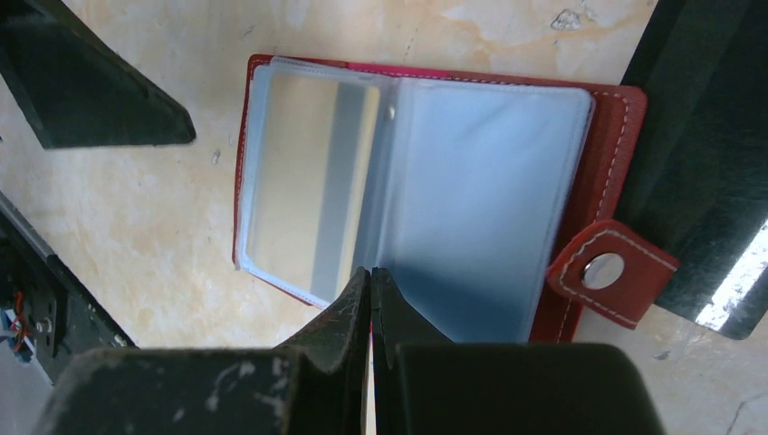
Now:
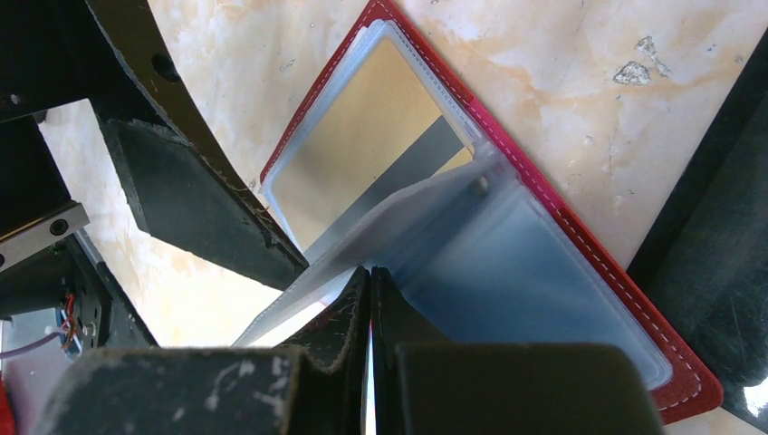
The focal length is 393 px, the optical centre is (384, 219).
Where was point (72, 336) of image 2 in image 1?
[23, 336]
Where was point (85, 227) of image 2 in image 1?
[30, 221]
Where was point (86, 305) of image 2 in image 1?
[38, 301]
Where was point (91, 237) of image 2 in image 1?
[38, 231]
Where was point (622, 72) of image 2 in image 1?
[558, 20]
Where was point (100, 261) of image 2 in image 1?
[50, 254]
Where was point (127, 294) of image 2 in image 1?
[85, 285]
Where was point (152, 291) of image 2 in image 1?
[113, 277]
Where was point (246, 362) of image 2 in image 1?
on the gripper
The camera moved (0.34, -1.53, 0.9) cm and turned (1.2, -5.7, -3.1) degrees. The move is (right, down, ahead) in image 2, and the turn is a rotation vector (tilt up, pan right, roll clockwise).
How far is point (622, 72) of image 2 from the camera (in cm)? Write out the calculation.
In image 1: (558, 20)
Lens distortion: small
Corrected for the turn = (558, 20) rotated by (-1.2, 5.7, 3.1) degrees = (616, 31)
Disparity in y = 31 - 72 = -41 px
Pixels from centre = 31 - 219 = -188 px
Depth = (focal length · move down - pixels from centre · move ahead) / disparity = (393 · (-1.53) - (-188) · 0.9) / (-41) = (-601.29 - (-169.2)) / (-41) = -432.09 / (-41) = 10.5 cm
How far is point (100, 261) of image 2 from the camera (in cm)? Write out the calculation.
In image 1: (50, 254)
Lens distortion: small
Corrected for the turn = (50, 254) rotated by (-1.2, 5.7, 3.1) degrees = (110, 244)
Disparity in y = 244 - 261 = -17 px
Pixels from centre = 244 - 219 = 25 px
Depth = (focal length · move down - pixels from centre · move ahead) / disparity = (393 · (-1.53) - 25 · 0.9) / (-17) = (-601.29 - 22.5) / (-17) = -623.79 / (-17) = 36.7 cm
